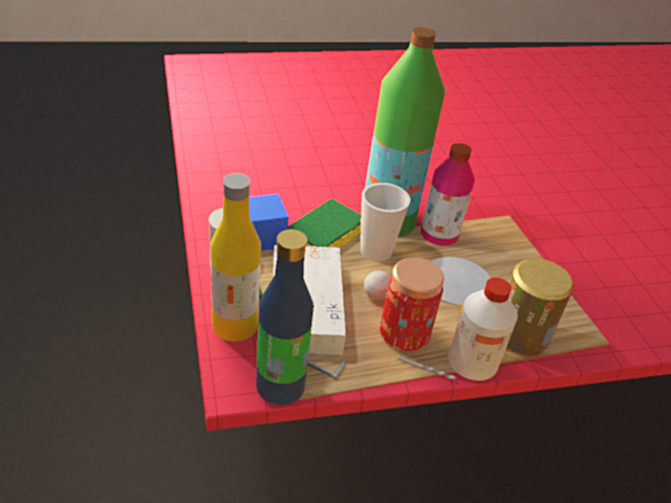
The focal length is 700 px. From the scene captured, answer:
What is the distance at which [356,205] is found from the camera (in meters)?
1.15

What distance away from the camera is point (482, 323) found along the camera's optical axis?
834 millimetres

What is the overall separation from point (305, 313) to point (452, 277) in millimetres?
348

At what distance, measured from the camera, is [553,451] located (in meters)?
1.81

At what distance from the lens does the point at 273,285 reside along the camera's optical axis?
0.73 meters

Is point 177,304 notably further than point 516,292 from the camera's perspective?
Yes

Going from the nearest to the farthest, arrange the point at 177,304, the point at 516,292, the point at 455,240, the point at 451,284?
the point at 516,292 < the point at 451,284 < the point at 455,240 < the point at 177,304

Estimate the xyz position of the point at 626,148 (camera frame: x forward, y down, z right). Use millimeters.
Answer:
(1374, -197, 555)

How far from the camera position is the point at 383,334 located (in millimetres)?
918

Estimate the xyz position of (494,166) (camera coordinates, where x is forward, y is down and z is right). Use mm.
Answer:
(1281, -153, 285)

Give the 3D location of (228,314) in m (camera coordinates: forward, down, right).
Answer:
(0.871, 0.079, -0.134)

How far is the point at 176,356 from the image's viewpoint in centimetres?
190.7

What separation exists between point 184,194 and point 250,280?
343mm

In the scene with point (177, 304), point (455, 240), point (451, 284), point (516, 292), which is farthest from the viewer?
point (177, 304)

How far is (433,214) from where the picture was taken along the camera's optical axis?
1.06 meters

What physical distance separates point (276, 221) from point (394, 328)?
24.2cm

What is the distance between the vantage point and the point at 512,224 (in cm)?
114.8

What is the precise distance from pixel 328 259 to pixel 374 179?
0.15m

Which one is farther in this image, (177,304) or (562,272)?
(177,304)

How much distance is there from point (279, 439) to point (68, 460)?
1.650 feet

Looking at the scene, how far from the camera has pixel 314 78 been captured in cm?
147.4

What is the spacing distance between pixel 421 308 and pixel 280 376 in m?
0.19
